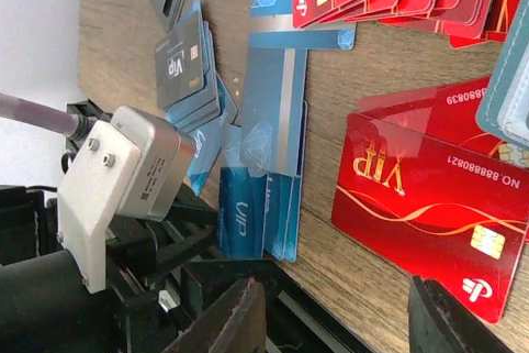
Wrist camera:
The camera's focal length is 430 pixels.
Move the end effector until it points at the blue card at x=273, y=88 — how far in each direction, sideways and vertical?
0.034 m to the left; 0.003 m up

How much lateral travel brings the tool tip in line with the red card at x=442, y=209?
0.039 m to the right

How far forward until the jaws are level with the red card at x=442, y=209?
~0.061 m

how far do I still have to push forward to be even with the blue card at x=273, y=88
~0.152 m

